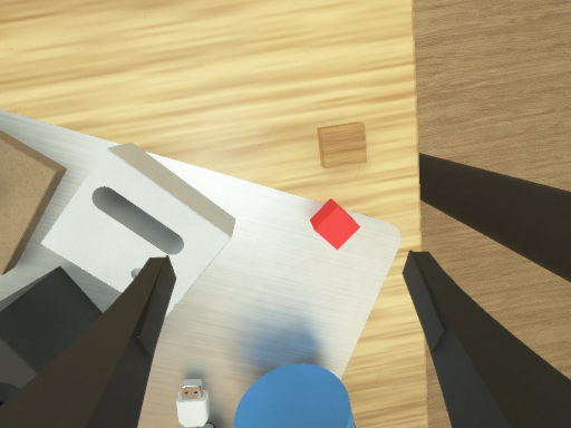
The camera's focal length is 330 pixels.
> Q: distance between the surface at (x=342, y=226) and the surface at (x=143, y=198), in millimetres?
Around 101 millimeters.
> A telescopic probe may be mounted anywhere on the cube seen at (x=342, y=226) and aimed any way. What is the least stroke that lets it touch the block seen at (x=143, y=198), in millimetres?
Around 43 millimeters.
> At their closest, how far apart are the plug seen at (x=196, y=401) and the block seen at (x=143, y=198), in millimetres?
Around 66 millimeters.
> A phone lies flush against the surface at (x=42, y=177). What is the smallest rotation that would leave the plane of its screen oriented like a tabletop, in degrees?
Around 0 degrees.
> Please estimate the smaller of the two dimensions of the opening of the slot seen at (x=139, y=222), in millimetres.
Around 12 millimeters.
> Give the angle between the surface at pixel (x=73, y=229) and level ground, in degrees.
Around 0 degrees.
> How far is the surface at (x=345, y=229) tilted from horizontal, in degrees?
Around 0 degrees.
